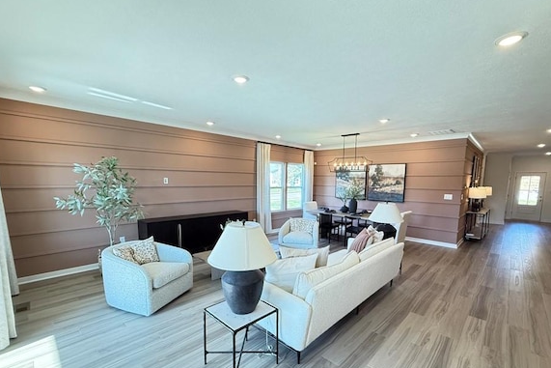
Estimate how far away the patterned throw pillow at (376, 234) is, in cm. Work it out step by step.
Edges: (372, 225), (372, 245)
Physical span ≈ 28.3 cm
Span in the image = 245 − 225 = 20 px
Focal length ≈ 250 px
Depth = focal length × physical span / span in the image = 250 × 28.3 / 20 = 353.8 cm
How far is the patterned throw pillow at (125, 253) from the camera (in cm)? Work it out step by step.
Edges: (112, 252), (135, 260)
Physical span ≈ 30.3 cm
Span in the image = √((135 − 112)² + (260 − 252)²) = 24 px
Depth = focal length × physical span / span in the image = 250 × 30.3 / 24 = 315.6 cm
